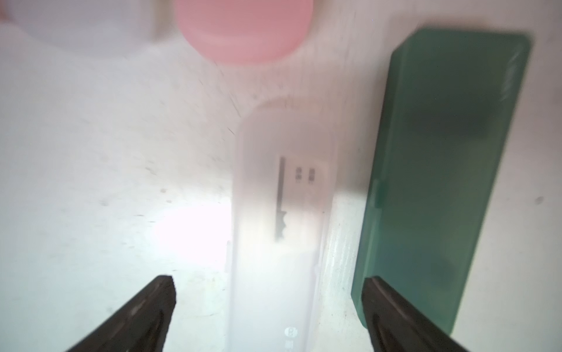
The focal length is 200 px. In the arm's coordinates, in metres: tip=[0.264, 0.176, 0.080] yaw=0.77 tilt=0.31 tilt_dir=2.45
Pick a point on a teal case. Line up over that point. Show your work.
Teal case: at (455, 72)
Going straight down, the gripper lands at: (275, 232)
Gap right in the image ≈ 0.106 m
Gap up in the image ≈ 0.103 m
Image right, in the arm's axes = (cos(yaw), sin(yaw)) = (cos(0.77), sin(0.77)) = (0.718, 0.696)
Image up, in the arm's axes = (-sin(yaw), cos(yaw)) = (-0.696, 0.718)
Move = gap right * image right + gap up * image up = 0.106 * (0.718, 0.696) + 0.103 * (-0.696, 0.718) = (0.004, 0.148) m
Target = tip + move = (0.264, 0.176) + (0.004, 0.148) = (0.268, 0.324) m
Length of the move = sqrt(0.004^2 + 0.148^2) = 0.148 m
Lined up before moving (within 0.02 m)? 0.148 >= 0.02, so no
